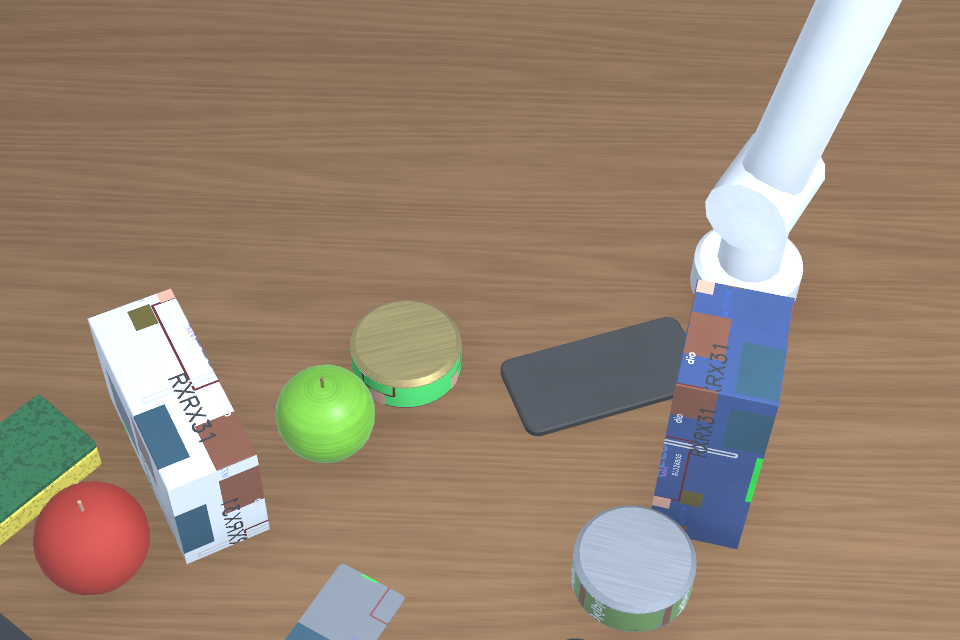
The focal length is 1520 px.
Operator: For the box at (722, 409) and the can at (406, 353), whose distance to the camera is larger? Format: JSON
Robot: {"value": "can"}
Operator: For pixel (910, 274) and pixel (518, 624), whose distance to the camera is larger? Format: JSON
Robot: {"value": "pixel (910, 274)"}
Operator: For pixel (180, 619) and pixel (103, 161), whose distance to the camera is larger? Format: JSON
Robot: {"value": "pixel (103, 161)"}
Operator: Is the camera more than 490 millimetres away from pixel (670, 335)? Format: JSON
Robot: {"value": true}
